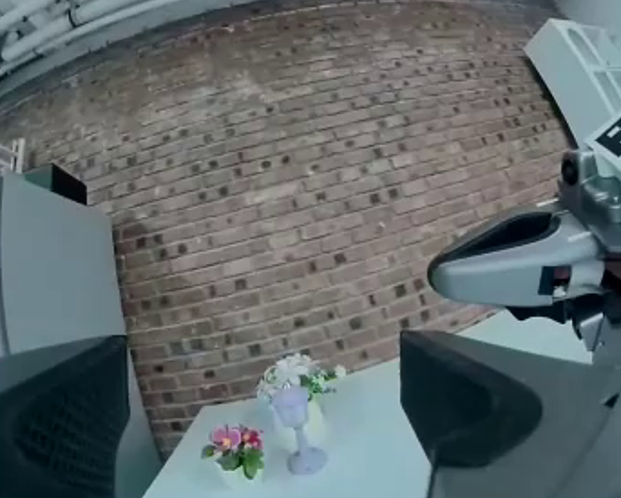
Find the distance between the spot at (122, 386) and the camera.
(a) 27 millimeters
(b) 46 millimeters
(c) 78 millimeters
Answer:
(c) 78 millimeters
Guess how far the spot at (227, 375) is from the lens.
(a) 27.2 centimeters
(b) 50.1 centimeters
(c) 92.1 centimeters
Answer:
(c) 92.1 centimeters
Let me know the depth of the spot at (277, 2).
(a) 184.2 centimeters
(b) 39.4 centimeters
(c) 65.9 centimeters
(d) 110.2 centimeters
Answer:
(d) 110.2 centimeters
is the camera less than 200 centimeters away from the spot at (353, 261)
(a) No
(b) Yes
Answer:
(b) Yes
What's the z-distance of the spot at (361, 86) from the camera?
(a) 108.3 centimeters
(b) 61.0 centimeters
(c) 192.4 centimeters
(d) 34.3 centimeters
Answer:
(a) 108.3 centimeters
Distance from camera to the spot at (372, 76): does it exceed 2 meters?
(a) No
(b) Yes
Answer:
(a) No
